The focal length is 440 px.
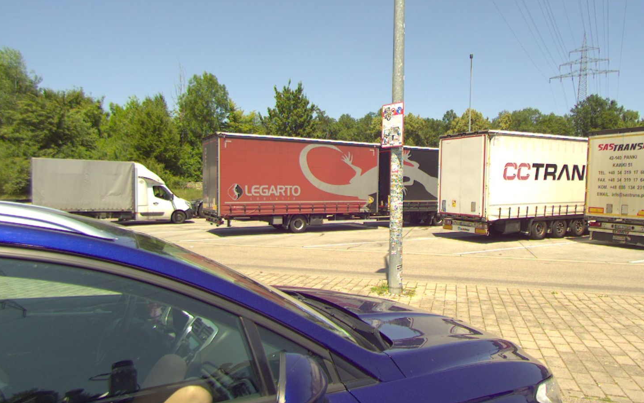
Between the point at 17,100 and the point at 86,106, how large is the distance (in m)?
7.28

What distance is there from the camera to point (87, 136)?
38.5 metres

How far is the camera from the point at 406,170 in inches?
863

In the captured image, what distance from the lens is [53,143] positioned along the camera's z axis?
36847 mm

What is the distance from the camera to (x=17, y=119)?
124ft

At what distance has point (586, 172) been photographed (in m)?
15.9

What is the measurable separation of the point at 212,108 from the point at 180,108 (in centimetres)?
310

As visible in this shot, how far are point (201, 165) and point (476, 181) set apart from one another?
11650mm

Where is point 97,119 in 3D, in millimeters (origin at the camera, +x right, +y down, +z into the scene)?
(-22798, -8040, 45554)

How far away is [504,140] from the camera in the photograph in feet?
52.4

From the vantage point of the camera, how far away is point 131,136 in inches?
1554

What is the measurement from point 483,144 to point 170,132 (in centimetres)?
2905

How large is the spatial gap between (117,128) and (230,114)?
1065 cm

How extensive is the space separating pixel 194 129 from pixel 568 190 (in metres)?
33.3

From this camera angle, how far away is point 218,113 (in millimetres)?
41653

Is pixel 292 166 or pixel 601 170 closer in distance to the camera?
pixel 601 170

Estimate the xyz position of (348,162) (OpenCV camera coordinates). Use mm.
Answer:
(1250, -1730, 20318)

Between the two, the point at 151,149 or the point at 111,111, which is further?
the point at 111,111

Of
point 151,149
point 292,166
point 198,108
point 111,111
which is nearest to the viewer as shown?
point 292,166

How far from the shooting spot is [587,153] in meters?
15.9

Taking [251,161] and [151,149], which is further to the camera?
[151,149]

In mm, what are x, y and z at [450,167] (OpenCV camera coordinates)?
(5091, -1307, 17127)

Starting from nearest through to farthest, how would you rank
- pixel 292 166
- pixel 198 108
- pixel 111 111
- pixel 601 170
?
pixel 601 170 < pixel 292 166 < pixel 198 108 < pixel 111 111
